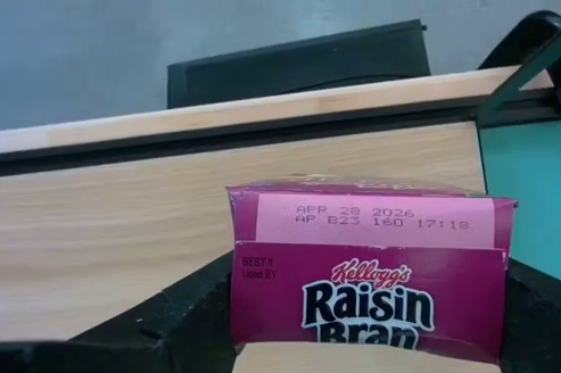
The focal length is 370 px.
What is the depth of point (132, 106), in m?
1.143
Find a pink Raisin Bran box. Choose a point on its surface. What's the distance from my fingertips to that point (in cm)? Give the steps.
Where the fingertips would meet: pixel (369, 269), depth ≈ 10.9 cm
Pink Raisin Bran box: pixel (371, 257), depth ≈ 8.8 cm
Forward = object depth − fingertip depth = 8.8 − 10.9 = -2.1 cm
Right of the fingertips ≈ -0.2 cm
Down from the fingertips ≈ -0.6 cm
Straight-line distance = √(forward² + right² + down²) = √((-2.1)² + (-0.2)² + (-0.6)²) = 2.2 cm
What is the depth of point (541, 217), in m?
0.260
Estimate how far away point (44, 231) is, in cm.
23.7
